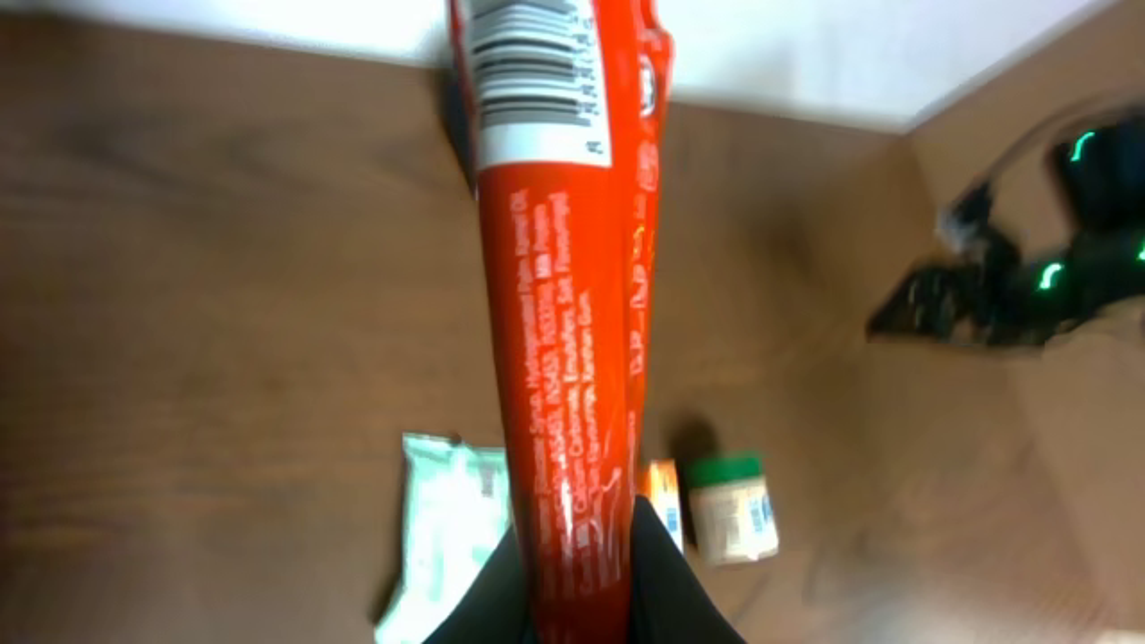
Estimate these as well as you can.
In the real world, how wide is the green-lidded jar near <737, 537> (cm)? roughly 6.3 cm
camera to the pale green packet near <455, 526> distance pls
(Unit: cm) roughly 39.8 cm
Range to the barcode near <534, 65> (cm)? roughly 6.3 cm
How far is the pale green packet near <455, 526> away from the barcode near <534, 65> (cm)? roughly 38.3 cm
